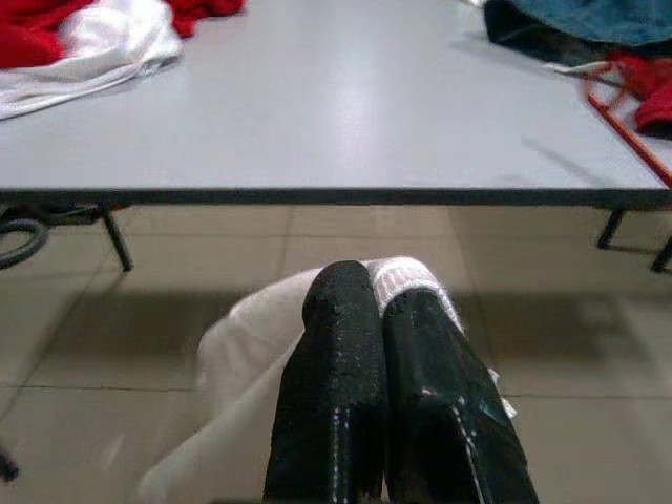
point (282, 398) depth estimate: 65mm.
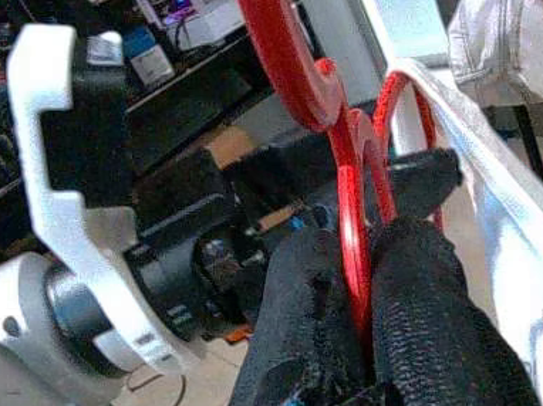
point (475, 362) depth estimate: 60mm.
